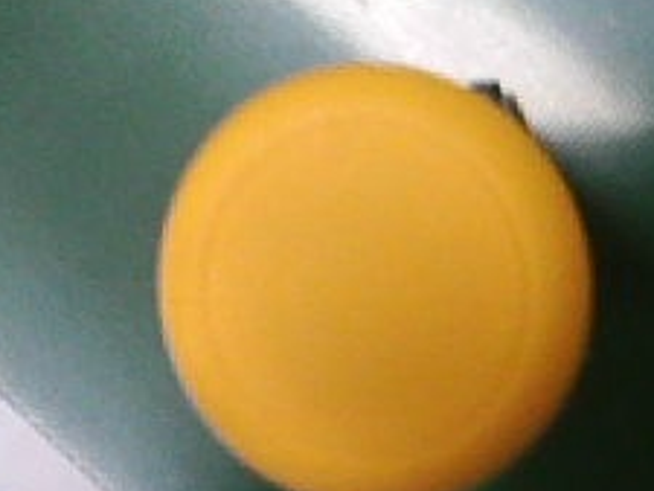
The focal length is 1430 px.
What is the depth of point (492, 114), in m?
0.12
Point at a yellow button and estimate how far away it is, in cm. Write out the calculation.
Position in the image: (376, 268)
Endpoints: (161, 287), (591, 287)
Size in the image = 591 − 161 = 430 px
Actual size ≈ 3.8 cm
Depth = focal length × actual size / size in the image = 1430 × 3.8 / 430 = 12.6 cm
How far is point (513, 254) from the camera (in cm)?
11.9
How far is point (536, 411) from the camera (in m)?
0.12
